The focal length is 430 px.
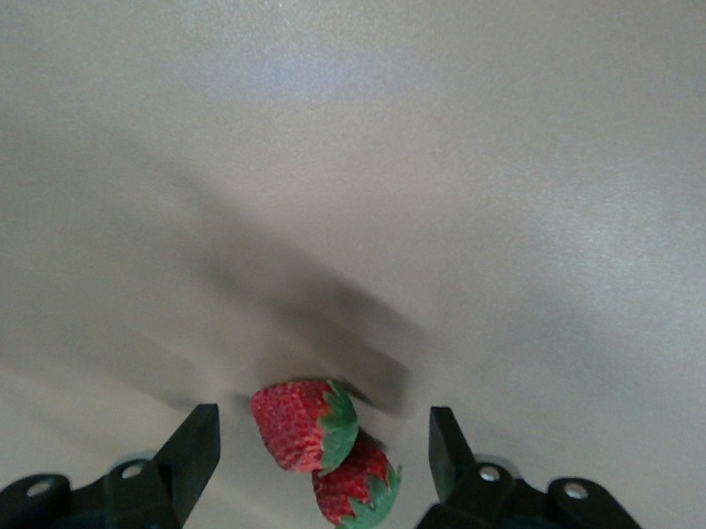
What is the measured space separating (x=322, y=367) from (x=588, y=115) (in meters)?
0.123

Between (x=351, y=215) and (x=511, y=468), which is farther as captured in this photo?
(x=511, y=468)

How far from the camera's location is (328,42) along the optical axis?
12.6 cm

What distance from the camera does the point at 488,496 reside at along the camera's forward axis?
0.100 meters

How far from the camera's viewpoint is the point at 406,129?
0.134 meters

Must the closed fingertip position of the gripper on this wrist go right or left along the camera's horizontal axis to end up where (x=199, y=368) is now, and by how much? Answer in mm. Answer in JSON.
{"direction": "left", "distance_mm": 48}

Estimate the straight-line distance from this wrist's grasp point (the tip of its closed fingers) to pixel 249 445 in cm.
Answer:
3.4

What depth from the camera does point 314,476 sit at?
0.519 feet

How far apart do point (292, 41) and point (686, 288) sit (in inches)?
6.17

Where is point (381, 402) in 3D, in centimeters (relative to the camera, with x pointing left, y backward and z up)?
(-1.0, -16.3, -5.2)

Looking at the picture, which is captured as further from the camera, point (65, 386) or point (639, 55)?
point (65, 386)

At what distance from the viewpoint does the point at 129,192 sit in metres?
0.139

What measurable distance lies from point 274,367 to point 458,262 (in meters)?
0.077

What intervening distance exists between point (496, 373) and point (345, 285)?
66 mm

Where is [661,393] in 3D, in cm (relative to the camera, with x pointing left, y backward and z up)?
(-11.7, -16.2, -4.9)

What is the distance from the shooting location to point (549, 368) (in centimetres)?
15.9

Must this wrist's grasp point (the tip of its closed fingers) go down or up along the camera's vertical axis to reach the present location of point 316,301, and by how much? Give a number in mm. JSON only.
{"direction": "up", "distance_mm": 47}

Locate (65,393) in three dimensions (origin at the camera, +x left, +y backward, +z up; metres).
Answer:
(0.111, -0.161, -0.049)

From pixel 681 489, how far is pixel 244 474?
0.180 m

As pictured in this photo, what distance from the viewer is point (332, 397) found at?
14.6cm

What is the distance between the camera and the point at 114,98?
5.15 inches

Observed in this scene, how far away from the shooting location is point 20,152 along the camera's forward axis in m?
0.135

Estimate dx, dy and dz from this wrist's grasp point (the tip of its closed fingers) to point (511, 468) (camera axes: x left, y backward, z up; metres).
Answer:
(-0.074, -0.008, -0.023)

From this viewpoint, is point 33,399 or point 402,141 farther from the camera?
point 33,399
